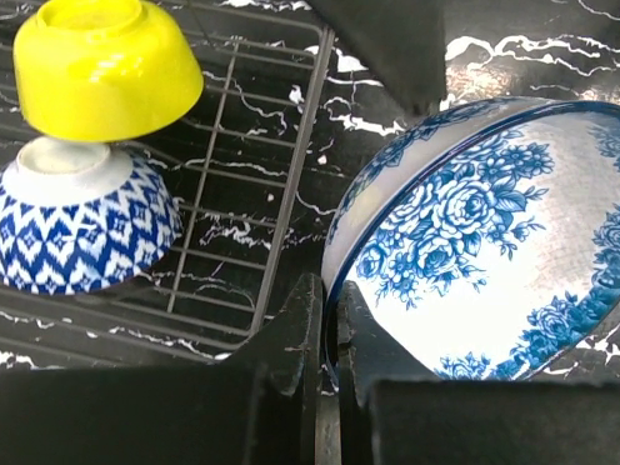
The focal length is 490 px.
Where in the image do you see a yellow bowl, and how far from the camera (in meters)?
[106, 63], 0.278 meters

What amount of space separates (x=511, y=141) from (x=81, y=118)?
0.238 meters

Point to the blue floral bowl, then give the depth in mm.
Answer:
[501, 250], 176 mm

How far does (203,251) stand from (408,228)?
238 mm

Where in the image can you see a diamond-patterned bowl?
(76, 225)

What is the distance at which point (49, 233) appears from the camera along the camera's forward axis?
26.9 centimetres

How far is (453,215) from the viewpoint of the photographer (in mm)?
166

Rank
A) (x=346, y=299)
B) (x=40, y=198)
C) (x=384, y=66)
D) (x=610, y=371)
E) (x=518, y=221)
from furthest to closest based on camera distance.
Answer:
(x=610, y=371)
(x=40, y=198)
(x=518, y=221)
(x=384, y=66)
(x=346, y=299)

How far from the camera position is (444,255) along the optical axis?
17.2cm

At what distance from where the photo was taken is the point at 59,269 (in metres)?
0.274

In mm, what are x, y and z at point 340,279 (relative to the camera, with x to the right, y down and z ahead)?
(8, 11, 119)

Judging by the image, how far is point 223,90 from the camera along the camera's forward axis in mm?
360

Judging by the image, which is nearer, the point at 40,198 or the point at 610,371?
the point at 40,198

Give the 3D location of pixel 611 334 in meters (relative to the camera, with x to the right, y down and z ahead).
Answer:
(0.217, 0.073, 0.335)

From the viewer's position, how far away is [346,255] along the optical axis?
0.117 m

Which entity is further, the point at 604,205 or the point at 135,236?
the point at 135,236

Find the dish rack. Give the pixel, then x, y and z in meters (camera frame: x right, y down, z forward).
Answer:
(290, 175), at (-0.013, -0.040, 0.346)

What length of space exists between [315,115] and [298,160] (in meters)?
0.038

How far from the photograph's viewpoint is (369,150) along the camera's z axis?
0.370 metres

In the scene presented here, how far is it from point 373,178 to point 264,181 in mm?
229

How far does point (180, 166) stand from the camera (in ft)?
1.254
